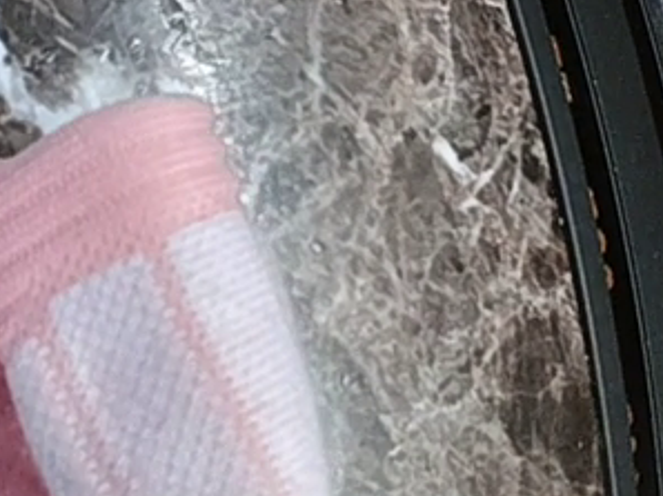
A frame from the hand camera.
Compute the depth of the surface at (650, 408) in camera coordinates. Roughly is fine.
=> 173 millimetres
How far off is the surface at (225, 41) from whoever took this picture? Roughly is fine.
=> 130 millimetres
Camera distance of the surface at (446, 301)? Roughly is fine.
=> 147 millimetres
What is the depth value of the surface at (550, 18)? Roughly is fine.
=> 166 millimetres
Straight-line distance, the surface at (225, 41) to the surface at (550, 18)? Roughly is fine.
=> 80 millimetres
